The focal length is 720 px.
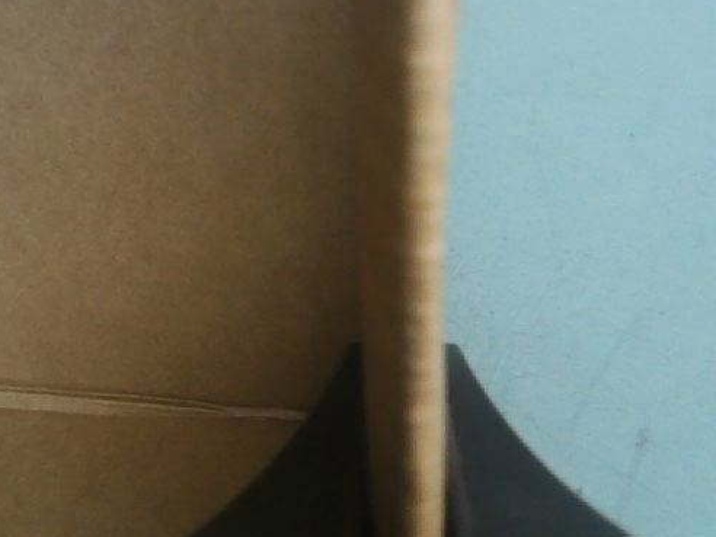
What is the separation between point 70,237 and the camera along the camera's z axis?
192 millimetres

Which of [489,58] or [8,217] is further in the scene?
[489,58]

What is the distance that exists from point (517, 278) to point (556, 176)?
55 millimetres

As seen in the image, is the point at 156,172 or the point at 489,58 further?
the point at 489,58

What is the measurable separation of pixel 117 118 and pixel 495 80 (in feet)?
0.729

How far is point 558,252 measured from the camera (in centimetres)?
34.5

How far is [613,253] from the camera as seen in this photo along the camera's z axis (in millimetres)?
345

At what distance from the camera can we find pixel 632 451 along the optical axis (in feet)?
1.099

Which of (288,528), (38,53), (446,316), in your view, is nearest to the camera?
(288,528)

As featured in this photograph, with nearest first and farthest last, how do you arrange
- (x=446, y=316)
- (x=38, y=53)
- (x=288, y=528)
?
1. (x=288, y=528)
2. (x=38, y=53)
3. (x=446, y=316)

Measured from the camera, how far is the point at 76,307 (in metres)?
0.199

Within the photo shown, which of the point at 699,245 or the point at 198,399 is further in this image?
the point at 699,245

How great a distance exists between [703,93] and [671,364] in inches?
5.43

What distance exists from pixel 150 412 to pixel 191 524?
0.037 meters

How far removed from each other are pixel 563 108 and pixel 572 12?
0.052m

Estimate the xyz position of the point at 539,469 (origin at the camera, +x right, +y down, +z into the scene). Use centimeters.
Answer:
(2.0, 2.2, 8.2)

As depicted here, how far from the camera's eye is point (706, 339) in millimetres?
342

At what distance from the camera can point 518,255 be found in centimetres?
34.4

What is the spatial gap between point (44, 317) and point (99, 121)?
0.057 metres

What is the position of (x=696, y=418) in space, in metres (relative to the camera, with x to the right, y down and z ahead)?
(0.157, 0.069, 0.338)

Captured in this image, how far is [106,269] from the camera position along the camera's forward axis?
0.194 meters

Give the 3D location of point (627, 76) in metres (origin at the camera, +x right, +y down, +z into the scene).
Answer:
(0.137, -0.098, 0.356)

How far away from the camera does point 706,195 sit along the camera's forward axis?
0.350 meters
